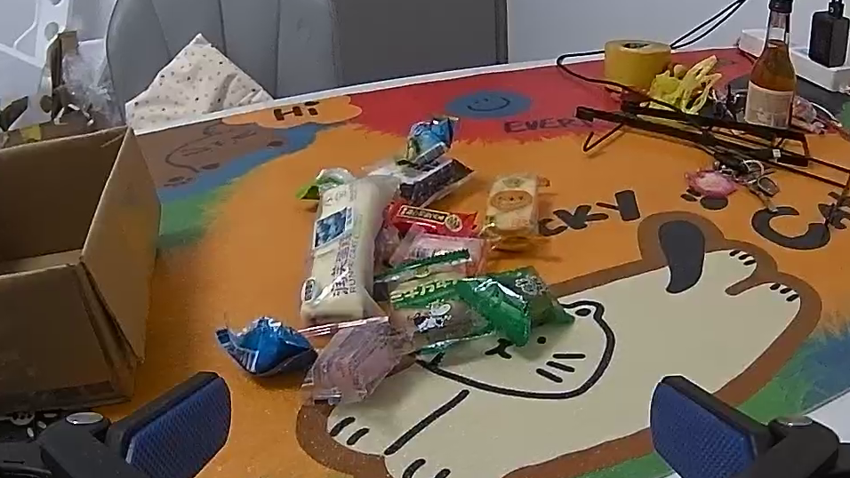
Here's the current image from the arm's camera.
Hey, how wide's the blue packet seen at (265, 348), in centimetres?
3.4
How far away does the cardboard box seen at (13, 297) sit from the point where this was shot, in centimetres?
30.3
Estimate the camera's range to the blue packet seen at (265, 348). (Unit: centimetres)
36.1
